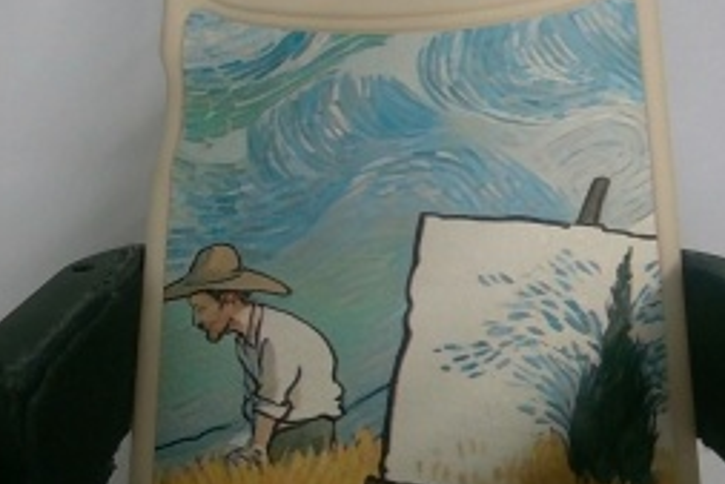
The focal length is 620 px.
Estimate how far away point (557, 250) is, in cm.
8.0
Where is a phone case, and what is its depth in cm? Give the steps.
Pixel: (414, 422)
Opposite edges: (150, 240), (674, 240)
Size in the image = 674 − 150 = 524 px
Physical size ≈ 6.9 cm
Depth = focal length × physical size / size in the image = 620 × 6.9 / 524 = 8.2 cm
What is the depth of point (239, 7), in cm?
8.9
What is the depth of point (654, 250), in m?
0.081
